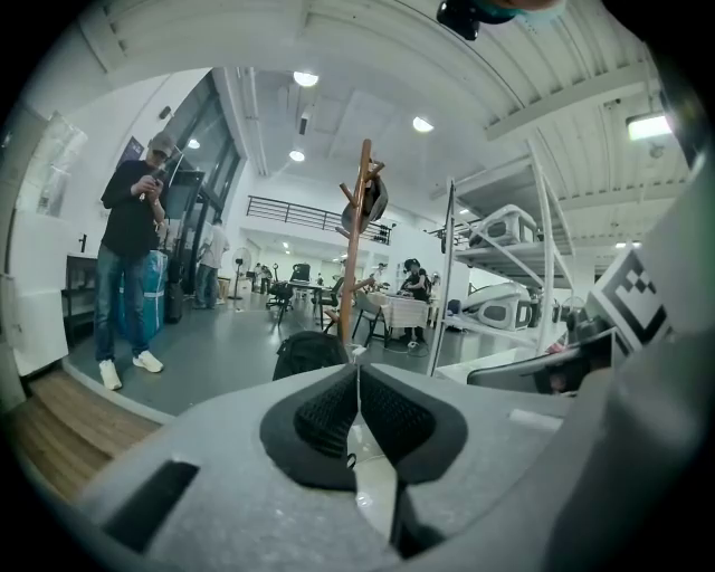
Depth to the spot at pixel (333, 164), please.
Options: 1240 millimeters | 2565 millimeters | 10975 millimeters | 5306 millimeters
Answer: 5306 millimeters
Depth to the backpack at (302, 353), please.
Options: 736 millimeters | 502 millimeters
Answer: 502 millimeters
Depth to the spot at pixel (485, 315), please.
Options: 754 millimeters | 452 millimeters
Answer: 754 millimeters
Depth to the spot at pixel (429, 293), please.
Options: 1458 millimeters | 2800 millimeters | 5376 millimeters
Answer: 2800 millimeters
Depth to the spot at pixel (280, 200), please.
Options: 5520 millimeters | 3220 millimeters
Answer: 5520 millimeters
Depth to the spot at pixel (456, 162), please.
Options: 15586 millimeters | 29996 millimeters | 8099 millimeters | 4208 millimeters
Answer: 4208 millimeters
